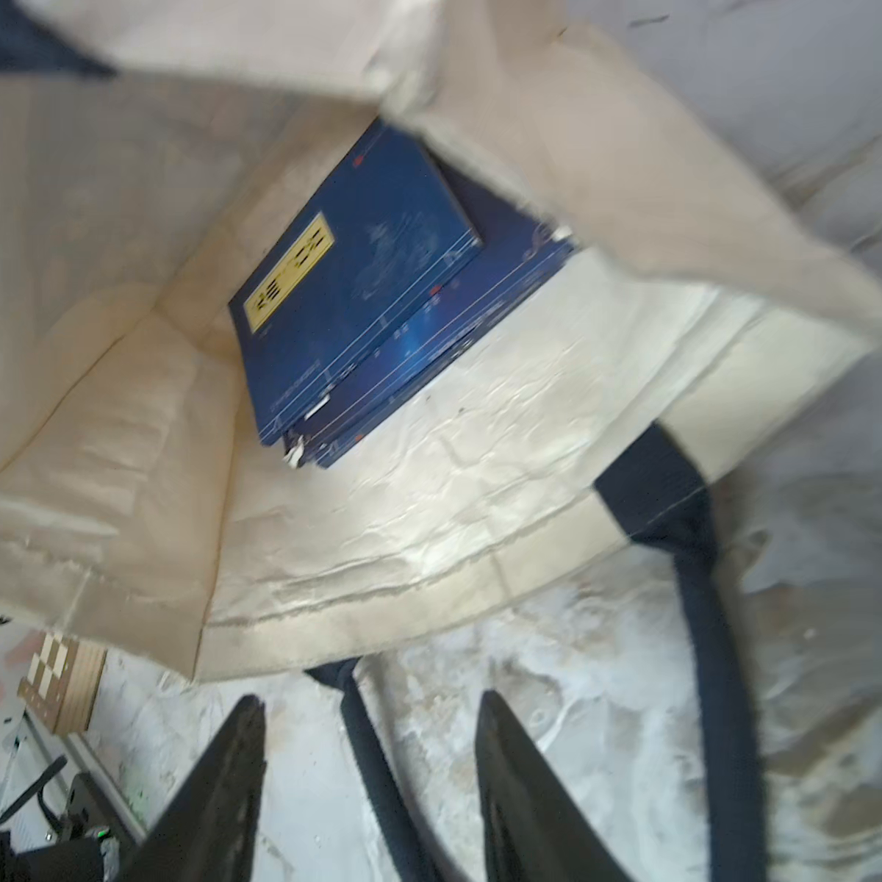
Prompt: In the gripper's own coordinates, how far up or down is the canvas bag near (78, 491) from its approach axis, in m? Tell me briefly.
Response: You'd move 0.049 m down.

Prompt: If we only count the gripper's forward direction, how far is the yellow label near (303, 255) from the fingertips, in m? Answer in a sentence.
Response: Depth-wise, along the approach, the yellow label near (303, 255) lies in front of the fingers by 0.278 m.

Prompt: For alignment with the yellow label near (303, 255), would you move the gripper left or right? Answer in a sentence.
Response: Horizontally, the yellow label near (303, 255) is offset from the gripper to the left.

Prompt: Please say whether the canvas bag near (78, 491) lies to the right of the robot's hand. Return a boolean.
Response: False

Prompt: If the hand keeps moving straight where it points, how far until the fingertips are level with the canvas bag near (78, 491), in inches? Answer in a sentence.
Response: Along the tool axis, the canvas bag near (78, 491) sits beyond the tool tip by 6.1 in.

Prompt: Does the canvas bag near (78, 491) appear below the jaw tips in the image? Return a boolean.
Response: False.

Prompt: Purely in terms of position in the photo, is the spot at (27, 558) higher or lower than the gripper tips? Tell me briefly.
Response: The spot at (27, 558) is higher in the photo.

